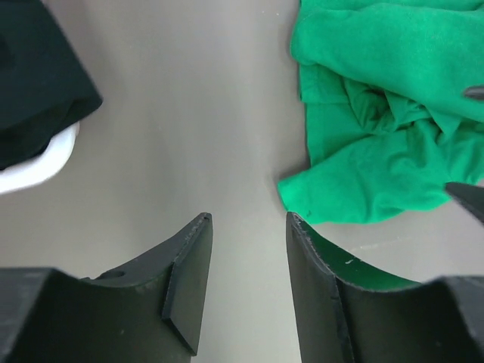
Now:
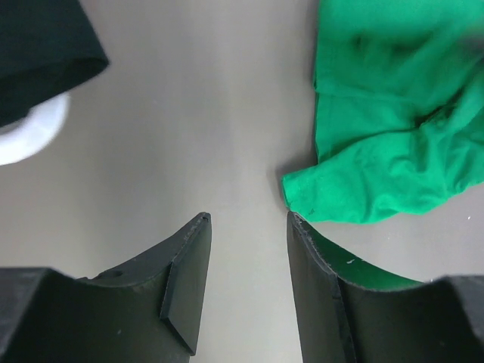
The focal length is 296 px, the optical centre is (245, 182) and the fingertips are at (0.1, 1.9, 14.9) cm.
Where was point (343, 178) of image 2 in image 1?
[338, 180]
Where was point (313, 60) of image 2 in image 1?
[297, 74]
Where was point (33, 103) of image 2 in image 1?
[49, 135]
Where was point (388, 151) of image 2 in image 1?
[384, 150]
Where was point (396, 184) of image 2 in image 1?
[397, 181]
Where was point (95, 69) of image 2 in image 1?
[91, 106]
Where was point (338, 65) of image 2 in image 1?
[321, 76]
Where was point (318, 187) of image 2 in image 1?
[312, 189]
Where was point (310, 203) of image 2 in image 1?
[306, 206]
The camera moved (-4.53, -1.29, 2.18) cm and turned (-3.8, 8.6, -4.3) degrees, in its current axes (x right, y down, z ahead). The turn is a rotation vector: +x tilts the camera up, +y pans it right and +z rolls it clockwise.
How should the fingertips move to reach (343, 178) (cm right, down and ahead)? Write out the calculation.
In image 1: (338, 180)
Lens distortion: small
With the camera's turn undone = (338, 180) rotated by (3.8, -8.6, 4.3) degrees = (292, 166)
Shift in x = 292 - 343 = -51 px
Pixels from centre = 292 - 245 = 47 px
Depth = (focal length · move right - pixels from centre · move ahead) / shift = (296 · (-4.53) - 47 · 2.18) / (-51) = (-1340.88 - 102.46) / (-51) = -1443.34 / (-51) = 28.3 cm
Right of the camera = (x - centre x) · depth / focal length = (343 - 245) · 28.3 / 296 = 9.4 cm
Down from the camera = (y - centre y) · depth / focal length = (178 - 182) · 28.3 / 296 = -0.4 cm
Offset = (right, down, depth) - fingertips = (9.4, -0.4, 28.3) - (0.1, 1.9, 14.9) = (9.3, -2.3, 13.4) cm
Between the fingers? no
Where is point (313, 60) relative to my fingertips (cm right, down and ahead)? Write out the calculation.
In image 1: (297, 74)
Lens distortion: small
With the camera's turn undone = (297, 74) rotated by (3.8, -8.6, 4.3) degrees = (262, 56)
Shift in x = 262 - 313 = -51 px
Pixels from centre = 262 - 245 = 17 px
Depth = (focal length · move right - pixels from centre · move ahead) / shift = (296 · (-4.53) - 17 · 2.18) / (-51) = (-1340.88 - 37.06) / (-51) = -1377.94 / (-51) = 27.0 cm
Right of the camera = (x - centre x) · depth / focal length = (313 - 245) · 27.0 / 296 = 6.2 cm
Down from the camera = (y - centre y) · depth / focal length = (60 - 182) · 27.0 / 296 = -11.1 cm
Offset = (right, down, depth) - fingertips = (6.2, -11.1, 27.0) - (0.1, 1.9, 14.9) = (6.1, -13.0, 12.1) cm
Between the fingers? no
